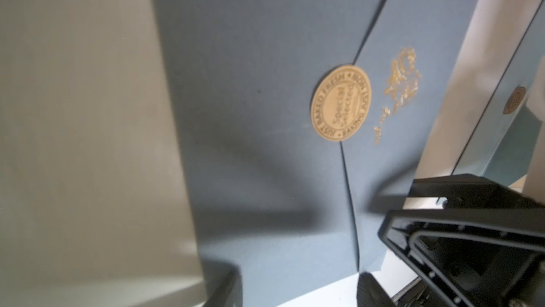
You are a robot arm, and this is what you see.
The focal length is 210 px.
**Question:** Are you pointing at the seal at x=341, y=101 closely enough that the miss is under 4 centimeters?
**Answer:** no

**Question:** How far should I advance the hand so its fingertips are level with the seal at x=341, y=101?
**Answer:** That'd be 2.0 centimeters.

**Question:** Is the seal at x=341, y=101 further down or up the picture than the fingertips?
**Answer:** The seal at x=341, y=101 is further up in the picture.

